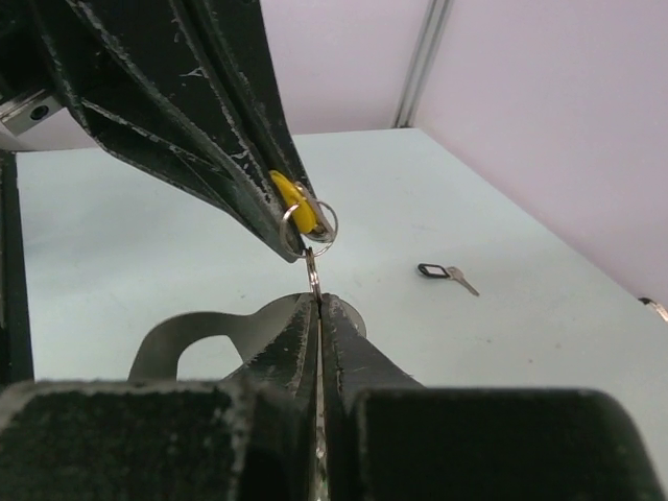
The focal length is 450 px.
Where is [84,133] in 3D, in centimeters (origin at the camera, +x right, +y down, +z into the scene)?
(-38.3, -18.0, 67.4)

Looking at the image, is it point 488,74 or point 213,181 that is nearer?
point 213,181

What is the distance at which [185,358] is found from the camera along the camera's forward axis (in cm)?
39.5

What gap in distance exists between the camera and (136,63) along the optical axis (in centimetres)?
9.5

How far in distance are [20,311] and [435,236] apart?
0.50 m

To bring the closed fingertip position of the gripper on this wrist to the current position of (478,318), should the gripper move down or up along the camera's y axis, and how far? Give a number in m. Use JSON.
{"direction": "down", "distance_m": 0.062}

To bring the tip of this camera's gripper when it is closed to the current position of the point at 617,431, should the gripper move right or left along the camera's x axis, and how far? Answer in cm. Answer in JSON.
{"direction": "right", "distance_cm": 2.5}

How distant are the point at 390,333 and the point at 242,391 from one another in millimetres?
456

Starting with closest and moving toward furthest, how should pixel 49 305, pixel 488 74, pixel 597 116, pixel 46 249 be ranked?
pixel 49 305, pixel 46 249, pixel 597 116, pixel 488 74

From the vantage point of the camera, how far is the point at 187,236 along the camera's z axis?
52.9 cm

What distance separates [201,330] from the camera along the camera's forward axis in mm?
423

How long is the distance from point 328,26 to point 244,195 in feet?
2.38

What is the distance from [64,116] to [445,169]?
24.33 inches

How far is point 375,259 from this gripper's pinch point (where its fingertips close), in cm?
42.4

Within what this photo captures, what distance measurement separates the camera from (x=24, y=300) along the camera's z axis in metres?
0.42

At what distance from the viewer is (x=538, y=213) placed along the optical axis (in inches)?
29.14

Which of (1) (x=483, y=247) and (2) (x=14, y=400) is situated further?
(1) (x=483, y=247)

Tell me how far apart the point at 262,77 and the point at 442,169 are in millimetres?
722

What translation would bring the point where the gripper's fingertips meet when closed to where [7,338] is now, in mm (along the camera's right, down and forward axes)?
(-283, 60, 234)

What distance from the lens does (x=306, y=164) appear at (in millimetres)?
717

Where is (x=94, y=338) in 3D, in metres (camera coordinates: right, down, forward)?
(-0.218, 0.080, 0.400)

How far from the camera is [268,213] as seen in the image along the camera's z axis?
0.13 meters

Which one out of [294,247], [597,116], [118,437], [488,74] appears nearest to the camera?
[118,437]

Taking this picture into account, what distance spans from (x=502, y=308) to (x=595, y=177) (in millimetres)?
267

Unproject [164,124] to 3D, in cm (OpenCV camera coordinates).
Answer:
(-5.0, -3.7, 13.0)

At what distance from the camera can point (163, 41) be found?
0.10 meters
